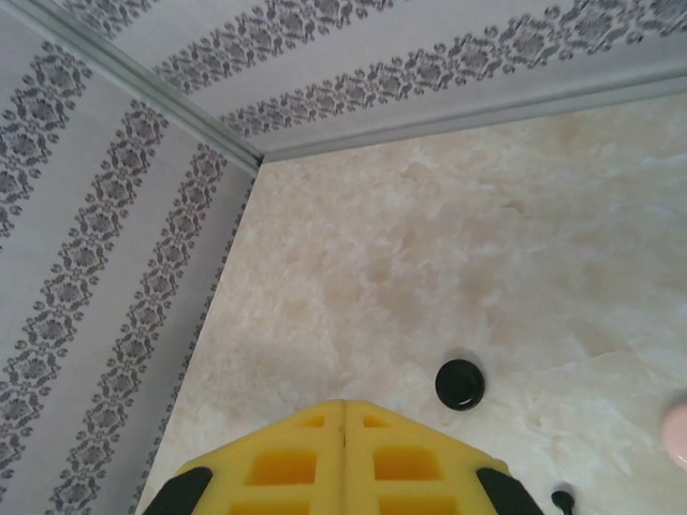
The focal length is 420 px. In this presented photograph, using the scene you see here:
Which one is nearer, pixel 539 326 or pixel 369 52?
pixel 539 326

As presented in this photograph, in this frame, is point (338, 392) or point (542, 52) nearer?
point (542, 52)

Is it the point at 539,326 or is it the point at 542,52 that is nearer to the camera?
the point at 539,326

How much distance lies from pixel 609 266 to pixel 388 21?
343 mm

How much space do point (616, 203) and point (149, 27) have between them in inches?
24.92

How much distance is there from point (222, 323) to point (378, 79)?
17.90 inches

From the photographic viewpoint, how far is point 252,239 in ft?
2.459

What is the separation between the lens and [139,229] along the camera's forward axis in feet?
2.387

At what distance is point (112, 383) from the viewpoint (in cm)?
70.7

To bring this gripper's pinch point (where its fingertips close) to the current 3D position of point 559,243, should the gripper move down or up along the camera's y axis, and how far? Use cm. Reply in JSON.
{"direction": "up", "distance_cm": 5.4}

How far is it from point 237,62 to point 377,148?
0.786 feet

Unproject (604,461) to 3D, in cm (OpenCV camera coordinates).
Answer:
(20.6, 15.8, 32.9)

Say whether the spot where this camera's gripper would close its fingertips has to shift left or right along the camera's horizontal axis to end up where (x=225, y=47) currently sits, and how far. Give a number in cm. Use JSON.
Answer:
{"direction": "left", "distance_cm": 16.6}

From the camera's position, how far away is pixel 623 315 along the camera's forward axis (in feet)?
1.176

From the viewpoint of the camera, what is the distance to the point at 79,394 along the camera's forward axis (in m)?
0.670

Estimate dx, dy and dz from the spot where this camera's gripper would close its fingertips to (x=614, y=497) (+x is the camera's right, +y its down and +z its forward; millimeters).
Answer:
(206, 144, 225)

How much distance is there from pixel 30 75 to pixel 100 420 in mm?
542

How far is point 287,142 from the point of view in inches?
31.23

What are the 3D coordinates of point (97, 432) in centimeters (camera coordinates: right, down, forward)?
(-40.8, 28.3, 69.2)

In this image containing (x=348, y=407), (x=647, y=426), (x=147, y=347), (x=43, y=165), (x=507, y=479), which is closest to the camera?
(x=507, y=479)

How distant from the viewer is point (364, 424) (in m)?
0.080

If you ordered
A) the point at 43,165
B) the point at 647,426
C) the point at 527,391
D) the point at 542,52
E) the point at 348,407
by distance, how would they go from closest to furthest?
the point at 348,407 → the point at 647,426 → the point at 527,391 → the point at 542,52 → the point at 43,165

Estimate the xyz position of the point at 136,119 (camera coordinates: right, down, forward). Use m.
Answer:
(-0.353, -0.243, 0.714)

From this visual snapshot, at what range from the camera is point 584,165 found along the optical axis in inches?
16.81

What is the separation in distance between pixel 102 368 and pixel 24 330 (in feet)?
0.429

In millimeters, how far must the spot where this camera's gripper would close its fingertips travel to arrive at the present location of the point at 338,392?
438

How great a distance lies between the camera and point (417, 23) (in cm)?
45.7
